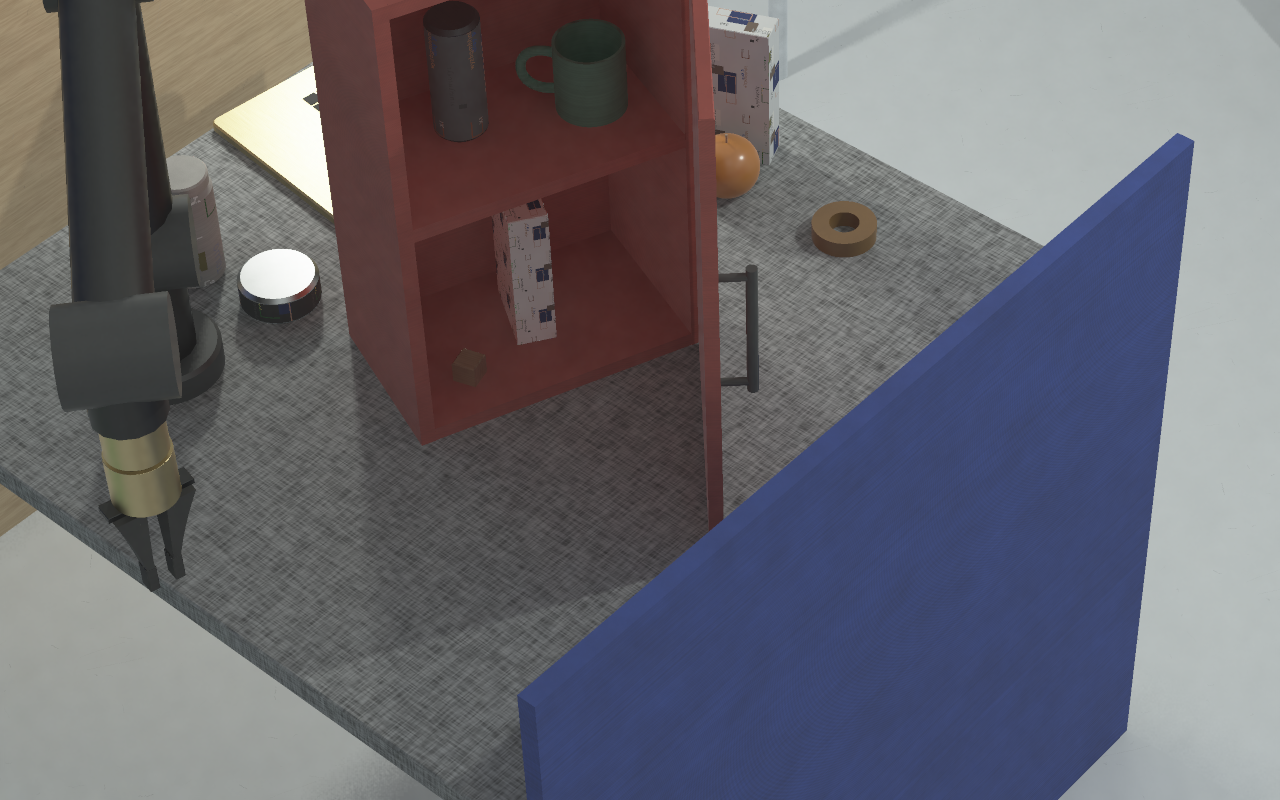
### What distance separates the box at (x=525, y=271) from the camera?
3.1 meters

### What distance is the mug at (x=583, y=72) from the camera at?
3.0 meters

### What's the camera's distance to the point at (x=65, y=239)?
3.3 meters

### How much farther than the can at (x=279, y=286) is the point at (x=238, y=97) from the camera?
0.7 meters

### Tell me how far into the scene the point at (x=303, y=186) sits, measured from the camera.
3.4 meters

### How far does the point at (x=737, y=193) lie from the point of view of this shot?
3.3 meters

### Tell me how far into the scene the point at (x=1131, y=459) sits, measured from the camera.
3.3 meters

